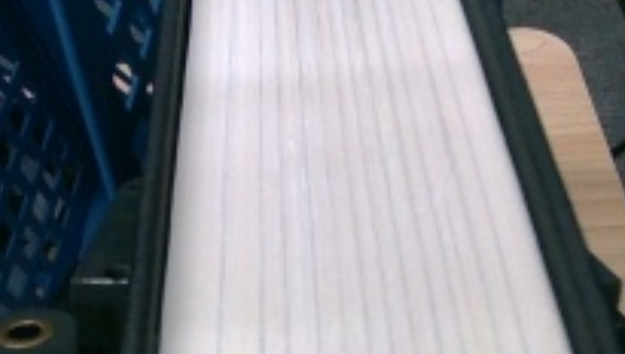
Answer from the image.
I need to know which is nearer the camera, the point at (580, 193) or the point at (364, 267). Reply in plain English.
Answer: The nearer to the camera, of the point at (580, 193) and the point at (364, 267), is the point at (364, 267).
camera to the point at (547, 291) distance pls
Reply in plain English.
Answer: Measured from the camera, the point at (547, 291) is 2.9 inches away.
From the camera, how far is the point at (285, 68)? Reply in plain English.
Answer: Relative to the camera, the point at (285, 68) sits at a depth of 3.7 inches.
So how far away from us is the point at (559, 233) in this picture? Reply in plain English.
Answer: The distance between the lens and the point at (559, 233) is 3.0 inches.
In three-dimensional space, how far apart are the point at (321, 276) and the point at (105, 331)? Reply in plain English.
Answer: The segment joining the point at (321, 276) and the point at (105, 331) has a length of 1.0 inches.
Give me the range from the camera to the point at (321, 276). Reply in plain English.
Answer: The scene depth at the point at (321, 276) is 2.9 inches.
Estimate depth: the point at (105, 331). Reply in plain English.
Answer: The point at (105, 331) has a depth from the camera of 2.9 inches.
